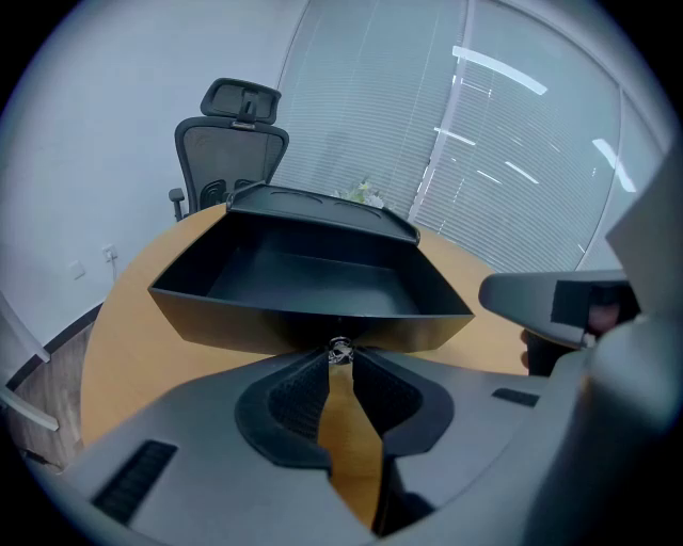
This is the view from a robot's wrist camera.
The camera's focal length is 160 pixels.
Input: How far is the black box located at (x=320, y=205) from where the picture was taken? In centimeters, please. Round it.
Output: About 21 centimeters.
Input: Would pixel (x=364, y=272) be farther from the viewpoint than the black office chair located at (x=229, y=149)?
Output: No.
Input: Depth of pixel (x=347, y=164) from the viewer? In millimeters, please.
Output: Pixel (x=347, y=164) sits about 774 millimeters away.
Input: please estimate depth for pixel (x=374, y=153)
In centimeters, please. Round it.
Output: Looks like 70 centimeters.
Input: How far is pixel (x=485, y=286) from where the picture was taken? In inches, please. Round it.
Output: It's roughly 3 inches from the lens.
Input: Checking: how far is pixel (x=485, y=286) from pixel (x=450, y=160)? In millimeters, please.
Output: ~814 millimeters
